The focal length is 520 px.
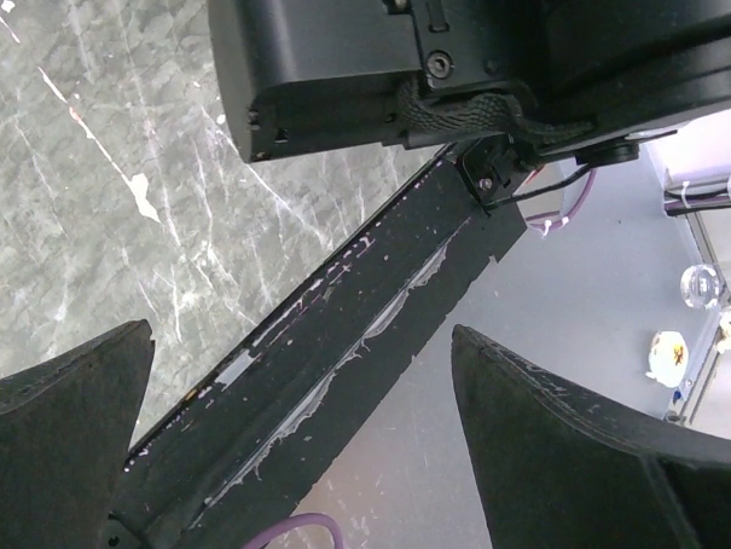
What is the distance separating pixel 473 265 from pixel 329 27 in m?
0.41

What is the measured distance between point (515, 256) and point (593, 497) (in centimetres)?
51.2

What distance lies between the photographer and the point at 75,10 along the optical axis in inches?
12.28

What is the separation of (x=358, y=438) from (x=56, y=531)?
35.0 centimetres

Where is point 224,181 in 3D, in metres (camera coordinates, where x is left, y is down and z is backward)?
(0.102, -0.067, -0.369)

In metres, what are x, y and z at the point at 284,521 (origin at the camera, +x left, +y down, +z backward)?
(0.050, 0.153, -0.318)

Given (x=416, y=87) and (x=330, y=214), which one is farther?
(x=330, y=214)

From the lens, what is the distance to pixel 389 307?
0.46 m

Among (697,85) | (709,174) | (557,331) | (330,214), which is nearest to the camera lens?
(697,85)

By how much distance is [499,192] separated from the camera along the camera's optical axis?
54.5 centimetres

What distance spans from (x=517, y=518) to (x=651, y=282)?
29.45 inches

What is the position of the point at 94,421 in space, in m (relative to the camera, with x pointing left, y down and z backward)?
(0.058, 0.032, -0.107)

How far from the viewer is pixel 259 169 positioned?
1.272 feet

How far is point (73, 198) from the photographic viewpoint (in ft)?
1.01

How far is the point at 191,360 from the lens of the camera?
1.141 feet

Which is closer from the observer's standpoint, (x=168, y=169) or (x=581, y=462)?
(x=581, y=462)

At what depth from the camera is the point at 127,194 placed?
32.7cm

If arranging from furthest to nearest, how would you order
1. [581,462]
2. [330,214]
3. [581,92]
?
[330,214] → [581,92] → [581,462]

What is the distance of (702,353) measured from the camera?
0.84m

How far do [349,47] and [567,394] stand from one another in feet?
0.31

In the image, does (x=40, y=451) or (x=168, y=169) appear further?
(x=168, y=169)

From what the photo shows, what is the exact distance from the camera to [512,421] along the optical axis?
4.06 inches

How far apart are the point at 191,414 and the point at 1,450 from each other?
286 millimetres
